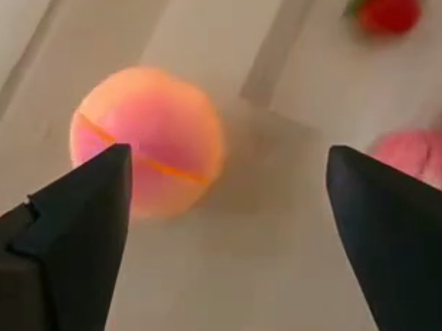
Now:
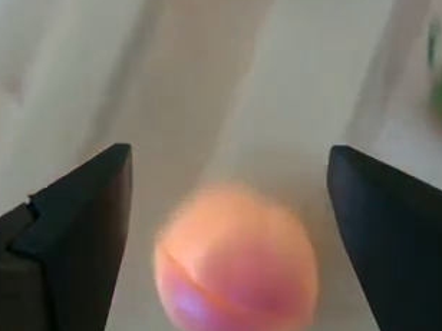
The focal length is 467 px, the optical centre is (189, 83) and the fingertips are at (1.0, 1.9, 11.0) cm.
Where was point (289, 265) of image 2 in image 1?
[196, 130]
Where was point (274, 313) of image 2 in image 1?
[181, 167]
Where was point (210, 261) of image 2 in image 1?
[119, 118]
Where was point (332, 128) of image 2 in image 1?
[255, 33]
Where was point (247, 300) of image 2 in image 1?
[155, 152]
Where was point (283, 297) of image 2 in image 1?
[189, 156]
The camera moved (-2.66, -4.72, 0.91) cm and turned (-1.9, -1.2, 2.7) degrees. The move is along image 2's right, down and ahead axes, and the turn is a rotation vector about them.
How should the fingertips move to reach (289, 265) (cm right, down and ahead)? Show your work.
Match in image 1: (196, 130)
Lens distortion: small
Without the rotation = (196, 130) rotated by (1.9, 1.2, -2.7) degrees = (208, 114)
Disparity in y = 114 - 265 = -151 px
Pixels from centre = 114 - 83 = 31 px
Depth = (focal length · move down - pixels from centre · move ahead) / disparity = (467 · (-4.72) - 31 · 0.91) / (-151) = (-2204.24 - 28.21) / (-151) = -2232.45 / (-151) = 14.8 cm
Right of the camera = (x - centre x) · depth / focal length = (289 - 189) · 14.8 / 467 = 3.2 cm
Down from the camera = (y - centre y) · depth / focal length = (265 - 83) · 14.8 / 467 = 5.8 cm
Offset = (right, down, depth) - fingertips = (3.2, 5.8, 14.8) - (1.0, 1.9, 11.0) = (2.2, 3.9, 3.8) cm
Between the fingers? no
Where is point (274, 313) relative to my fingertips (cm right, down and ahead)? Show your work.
Match in image 1: (181, 167)
Lens distortion: small
Without the rotation = (181, 167) rotated by (1.9, 1.2, -2.7) degrees = (194, 151)
Disparity in y = 151 - 313 = -162 px
Pixels from centre = 151 - 83 = 68 px
Depth = (focal length · move down - pixels from centre · move ahead) / disparity = (467 · (-4.72) - 68 · 0.91) / (-162) = (-2204.24 - 61.88) / (-162) = -2266.12 / (-162) = 14.0 cm
Right of the camera = (x - centre x) · depth / focal length = (274 - 189) · 14.0 / 467 = 2.5 cm
Down from the camera = (y - centre y) · depth / focal length = (313 - 83) · 14.0 / 467 = 6.9 cm
Offset = (right, down, depth) - fingertips = (2.5, 6.9, 14.0) - (1.0, 1.9, 11.0) = (1.5, 5.0, 3.0) cm
Between the fingers? no
